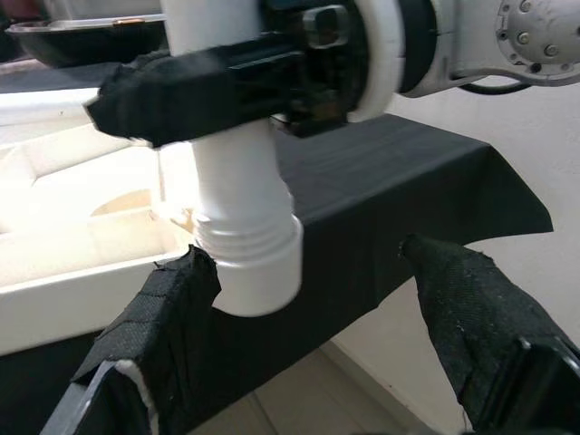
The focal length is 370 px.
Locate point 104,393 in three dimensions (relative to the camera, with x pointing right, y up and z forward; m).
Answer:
(-0.030, -0.028, 0.058)

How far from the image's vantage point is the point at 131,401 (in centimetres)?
6.1

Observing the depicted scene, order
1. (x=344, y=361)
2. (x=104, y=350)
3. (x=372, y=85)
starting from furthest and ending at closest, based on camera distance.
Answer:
(x=344, y=361) > (x=372, y=85) > (x=104, y=350)

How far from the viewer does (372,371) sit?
845 mm

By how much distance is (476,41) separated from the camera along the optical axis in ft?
0.511

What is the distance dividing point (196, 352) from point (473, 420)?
60mm

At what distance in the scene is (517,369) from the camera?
6.2cm

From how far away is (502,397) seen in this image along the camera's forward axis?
0.065 m

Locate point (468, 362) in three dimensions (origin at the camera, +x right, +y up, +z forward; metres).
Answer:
(0.035, -0.029, 0.074)

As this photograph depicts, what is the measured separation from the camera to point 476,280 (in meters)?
0.072

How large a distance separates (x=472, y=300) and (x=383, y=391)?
858 millimetres

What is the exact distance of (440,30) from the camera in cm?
15.2

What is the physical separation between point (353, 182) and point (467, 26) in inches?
7.85

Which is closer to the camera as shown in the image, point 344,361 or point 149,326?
point 149,326

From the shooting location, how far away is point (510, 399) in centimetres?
6.5

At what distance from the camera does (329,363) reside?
0.871 m

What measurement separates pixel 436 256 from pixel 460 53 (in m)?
0.115

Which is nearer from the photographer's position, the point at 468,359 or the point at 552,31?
the point at 468,359

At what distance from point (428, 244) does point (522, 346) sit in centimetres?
3.8

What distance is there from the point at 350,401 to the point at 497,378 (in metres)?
0.861

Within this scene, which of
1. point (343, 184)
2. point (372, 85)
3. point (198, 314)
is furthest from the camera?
point (343, 184)

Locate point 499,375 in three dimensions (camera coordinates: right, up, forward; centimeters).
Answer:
(3.7, -2.8, 6.5)
